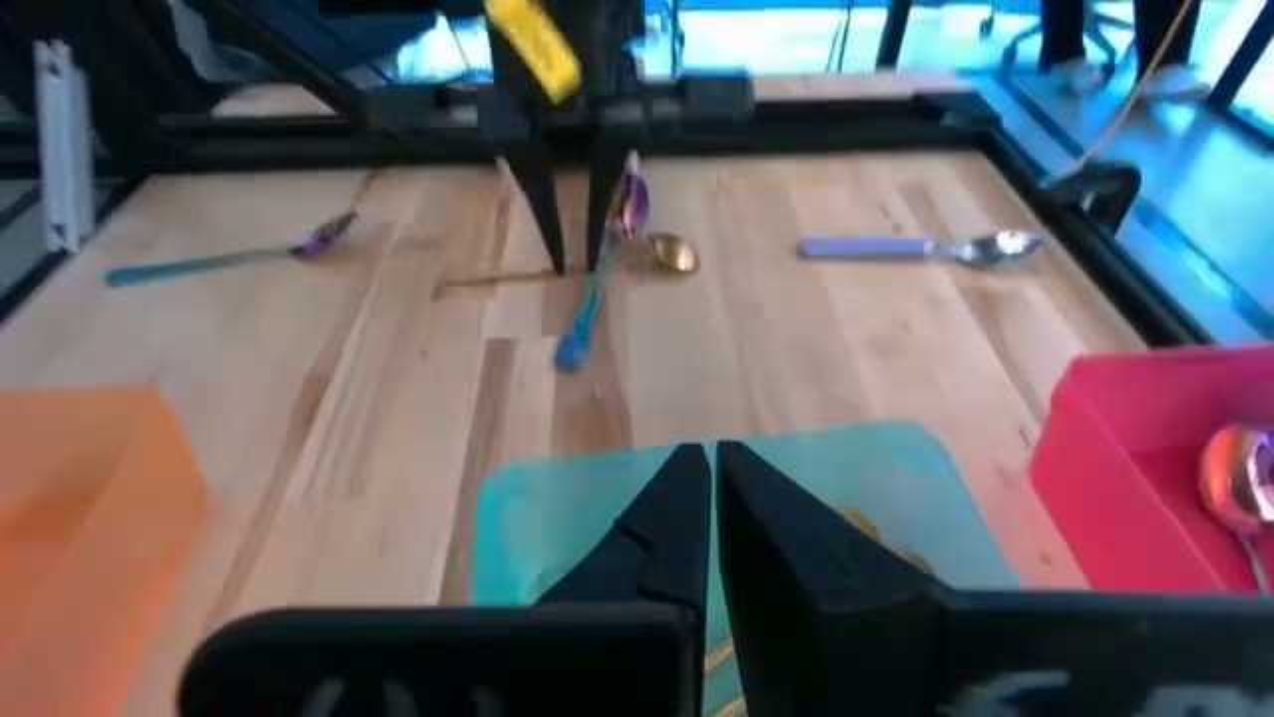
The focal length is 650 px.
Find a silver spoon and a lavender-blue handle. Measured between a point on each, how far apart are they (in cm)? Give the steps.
Silver spoon: pixel (998, 249), depth ≈ 45.8 cm
Lavender-blue handle: pixel (864, 247), depth ≈ 46.6 cm
Gap across the image ≈ 9.2 cm
Depth gap = 46.6 - 45.8 = 0.8 cm
Straight-line distance = sqrt(gap across the image^2 + depth gap^2) = sqrt(9.2^2 + 0.8^2) = 9.2 cm
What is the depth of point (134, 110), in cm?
51.7
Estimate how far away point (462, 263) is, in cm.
46.4
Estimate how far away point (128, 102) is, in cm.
51.3
